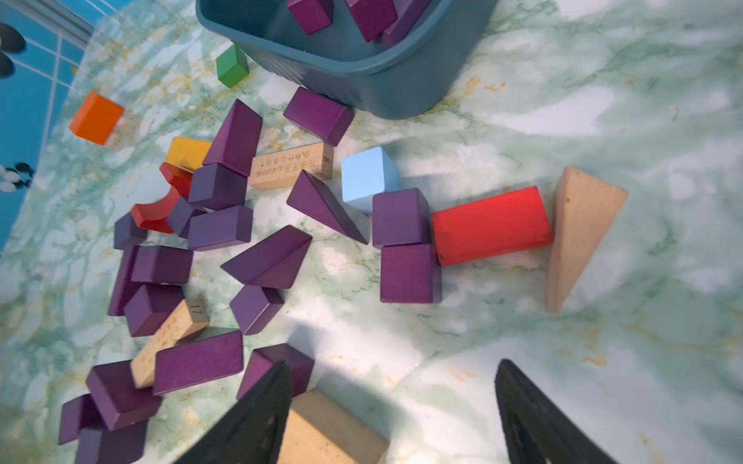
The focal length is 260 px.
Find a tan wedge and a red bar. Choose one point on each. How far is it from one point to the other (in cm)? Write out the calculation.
Tan wedge: pixel (579, 228), depth ~ 11.8 cm
Red bar: pixel (490, 224), depth ~ 14.6 cm
Difference in the image plane ~ 2.9 cm
Depth difference = 14.6 - 11.8 = 2.8 cm
Straight-line distance = sqrt(difference in the image plane**2 + depth difference**2) = sqrt(2.9**2 + 2.8**2) = 4.0 cm
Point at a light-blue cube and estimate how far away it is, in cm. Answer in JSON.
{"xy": [370, 176], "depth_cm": 16.3}
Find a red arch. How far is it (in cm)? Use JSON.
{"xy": [157, 217], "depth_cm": 25.0}
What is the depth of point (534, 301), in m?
0.143
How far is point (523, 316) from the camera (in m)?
0.143
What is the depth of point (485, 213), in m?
0.148
